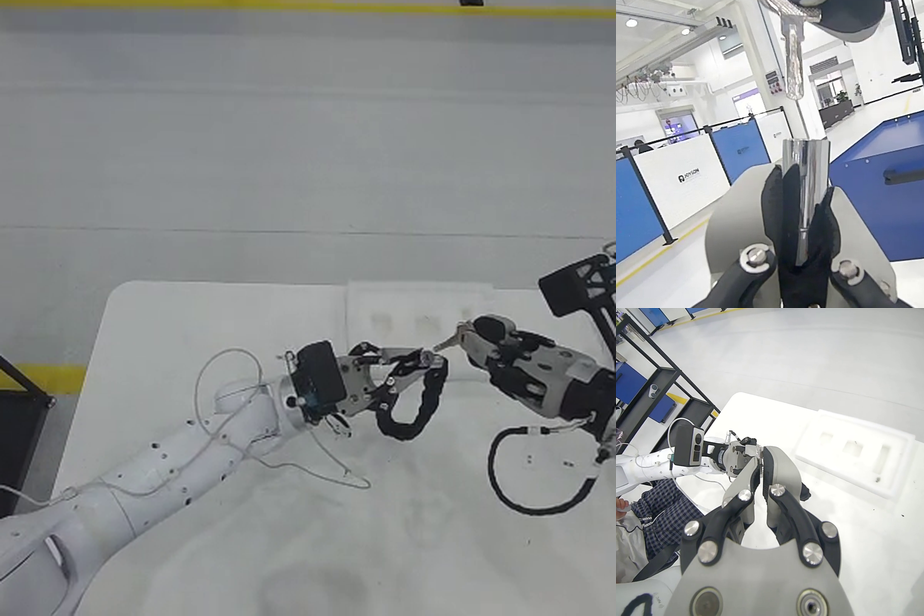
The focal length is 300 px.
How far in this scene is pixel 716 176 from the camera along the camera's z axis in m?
4.684

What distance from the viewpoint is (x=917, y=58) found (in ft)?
8.085

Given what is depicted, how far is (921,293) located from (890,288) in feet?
1.564

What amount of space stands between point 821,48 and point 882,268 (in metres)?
8.068

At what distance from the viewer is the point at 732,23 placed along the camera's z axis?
621.8cm

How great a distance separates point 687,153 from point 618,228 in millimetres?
1408

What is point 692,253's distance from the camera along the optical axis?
2.973 m

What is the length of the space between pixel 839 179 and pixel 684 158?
3836mm

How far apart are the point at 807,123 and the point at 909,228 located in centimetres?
645.6

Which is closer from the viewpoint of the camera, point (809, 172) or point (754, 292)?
point (754, 292)

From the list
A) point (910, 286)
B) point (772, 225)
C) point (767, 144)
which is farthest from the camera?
point (767, 144)

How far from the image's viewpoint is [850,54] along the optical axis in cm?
764.0

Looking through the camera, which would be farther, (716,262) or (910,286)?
(910,286)

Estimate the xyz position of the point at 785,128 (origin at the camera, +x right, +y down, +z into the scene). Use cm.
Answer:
(34.8, -55.7, 684.5)

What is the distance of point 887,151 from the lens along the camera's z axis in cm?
61.7

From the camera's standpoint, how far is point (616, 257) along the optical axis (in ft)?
10.463

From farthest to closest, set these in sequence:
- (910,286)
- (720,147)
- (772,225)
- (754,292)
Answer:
(720,147) > (910,286) > (772,225) > (754,292)

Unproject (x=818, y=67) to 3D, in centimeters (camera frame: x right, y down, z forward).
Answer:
(123.1, -219.2, 779.8)

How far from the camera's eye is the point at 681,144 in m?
4.318

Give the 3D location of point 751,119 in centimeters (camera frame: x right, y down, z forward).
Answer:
(-34.0, -64.4, 587.4)

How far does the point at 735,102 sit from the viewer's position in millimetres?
7152

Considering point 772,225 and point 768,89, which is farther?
point 768,89

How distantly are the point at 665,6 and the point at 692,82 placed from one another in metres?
1.595
